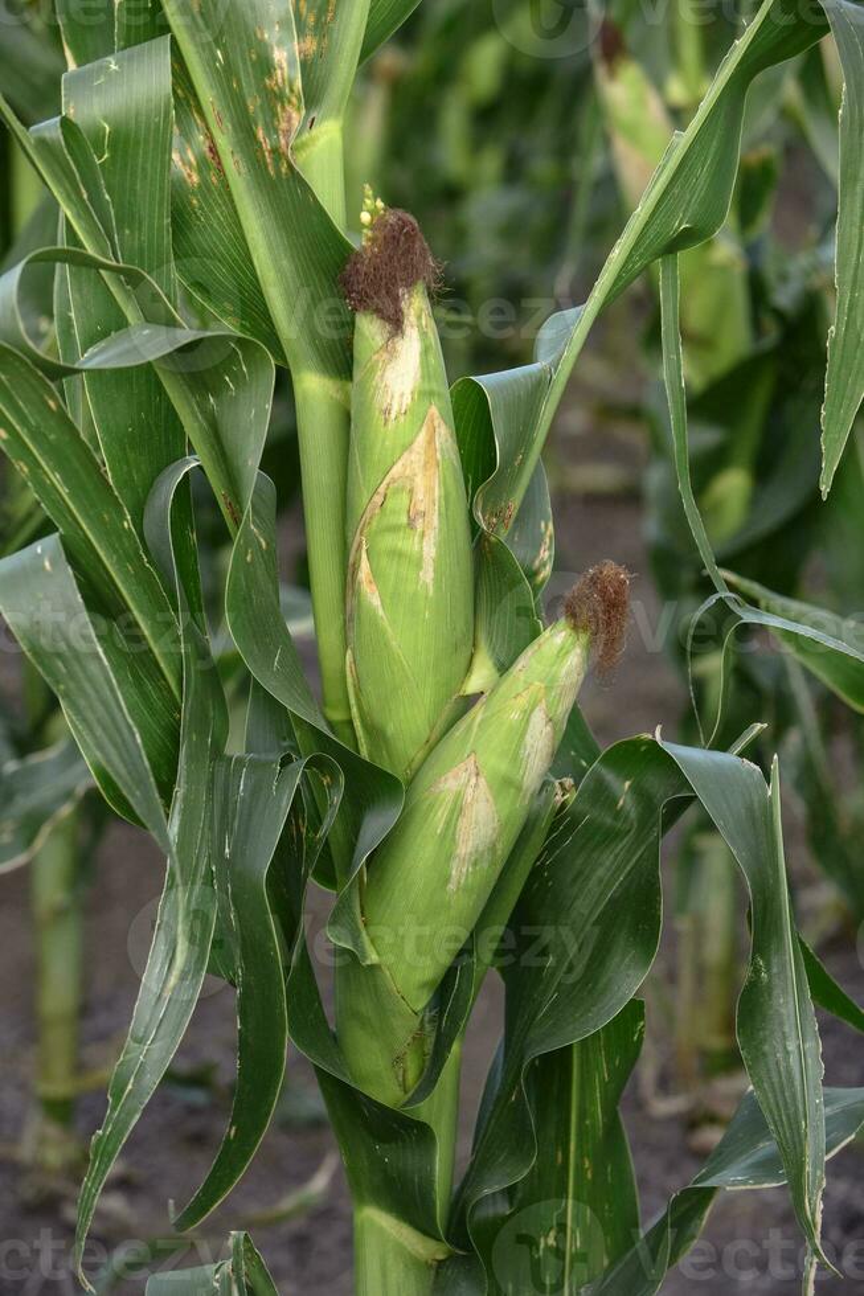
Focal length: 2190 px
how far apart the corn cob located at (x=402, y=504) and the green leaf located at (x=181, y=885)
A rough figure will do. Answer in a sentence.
As the crow flies, the corn cob located at (x=402, y=504) to the green leaf located at (x=181, y=885) is 19 centimeters.
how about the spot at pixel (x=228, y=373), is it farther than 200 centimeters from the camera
Nope.
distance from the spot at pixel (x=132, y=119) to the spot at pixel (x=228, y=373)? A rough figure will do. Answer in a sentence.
The 3D distance between the spot at pixel (x=132, y=119) and the spot at pixel (x=228, y=373) comes to 12 centimeters.
